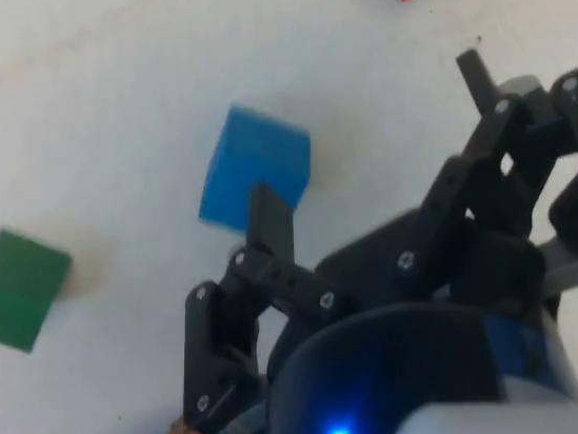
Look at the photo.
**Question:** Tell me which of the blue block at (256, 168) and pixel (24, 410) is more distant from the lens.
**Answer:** Pixel (24, 410) is more distant.

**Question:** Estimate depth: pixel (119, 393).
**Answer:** Roughly 52.3 centimetres from the viewpoint.

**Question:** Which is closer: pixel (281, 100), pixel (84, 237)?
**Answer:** Going with pixel (281, 100).

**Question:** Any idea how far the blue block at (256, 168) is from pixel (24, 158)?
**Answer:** Around 15.6 centimetres.

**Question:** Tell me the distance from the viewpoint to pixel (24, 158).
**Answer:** Somewhere near 39.5 centimetres.

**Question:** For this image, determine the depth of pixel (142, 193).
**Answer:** Its depth is about 40.9 centimetres.

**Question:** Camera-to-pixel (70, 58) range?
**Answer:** 35.7 centimetres.

